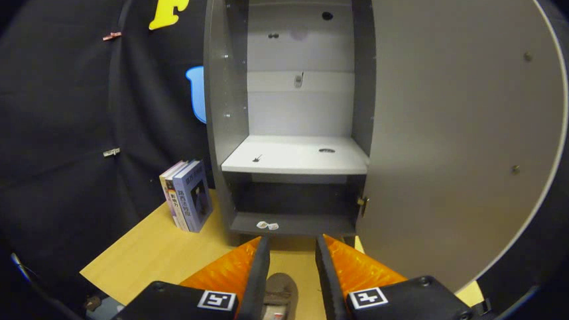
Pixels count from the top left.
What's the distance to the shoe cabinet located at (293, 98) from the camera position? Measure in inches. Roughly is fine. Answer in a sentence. The shoe cabinet located at (293, 98) has a depth from the camera of 26 inches.
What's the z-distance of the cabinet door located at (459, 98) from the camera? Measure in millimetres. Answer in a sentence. The range from the camera to the cabinet door located at (459, 98) is 167 millimetres.
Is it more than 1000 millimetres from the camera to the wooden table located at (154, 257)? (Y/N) N
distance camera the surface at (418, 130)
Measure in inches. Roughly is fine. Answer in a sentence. The distance from the camera to the surface at (418, 130) is 10 inches.
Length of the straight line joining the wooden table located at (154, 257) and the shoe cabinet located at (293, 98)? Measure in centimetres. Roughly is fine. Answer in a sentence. The distance from the wooden table located at (154, 257) to the shoe cabinet located at (293, 98) is 73 centimetres.
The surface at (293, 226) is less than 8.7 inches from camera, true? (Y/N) N
